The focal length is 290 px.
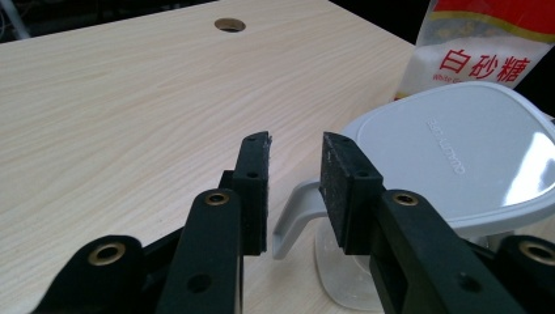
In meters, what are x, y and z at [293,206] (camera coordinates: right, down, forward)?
(0.010, 0.029, 0.167)

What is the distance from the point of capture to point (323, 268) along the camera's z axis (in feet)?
0.710

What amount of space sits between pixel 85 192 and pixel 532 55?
38.9cm

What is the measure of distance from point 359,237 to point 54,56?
1.342 feet

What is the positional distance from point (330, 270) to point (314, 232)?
3.3 cm

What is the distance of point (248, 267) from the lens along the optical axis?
0.210 meters

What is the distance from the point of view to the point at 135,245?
6.3 centimetres

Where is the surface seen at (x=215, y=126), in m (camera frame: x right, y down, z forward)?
(-0.066, -0.033, 0.300)

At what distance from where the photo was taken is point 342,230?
84 mm

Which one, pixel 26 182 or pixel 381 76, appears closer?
pixel 26 182

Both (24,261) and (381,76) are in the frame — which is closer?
(24,261)

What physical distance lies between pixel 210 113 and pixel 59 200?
157 mm

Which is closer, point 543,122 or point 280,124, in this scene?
point 543,122

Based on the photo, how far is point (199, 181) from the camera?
0.829 feet

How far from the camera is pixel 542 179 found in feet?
0.325

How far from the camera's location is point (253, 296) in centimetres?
19.8

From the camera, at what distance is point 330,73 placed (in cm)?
40.0
